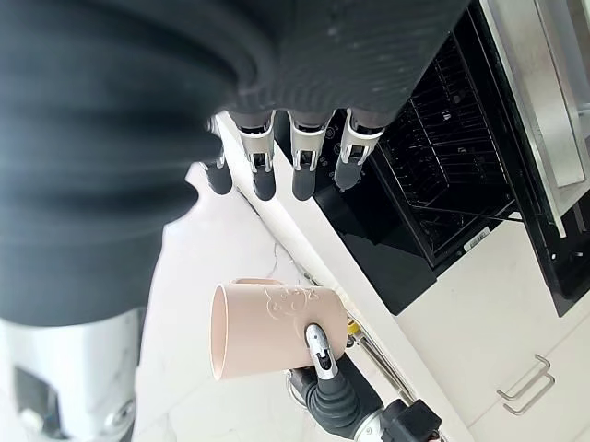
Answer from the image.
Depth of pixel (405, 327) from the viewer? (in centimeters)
roughly 52.7 centimeters
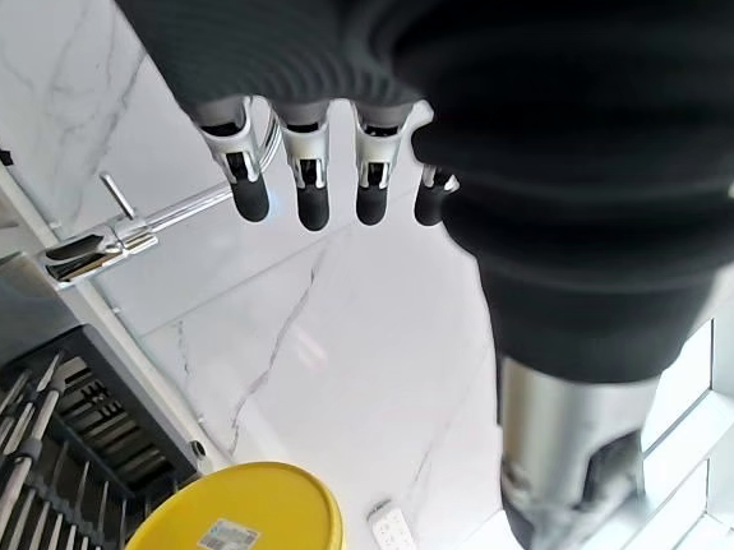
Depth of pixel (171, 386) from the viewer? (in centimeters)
roughly 58.1 centimeters
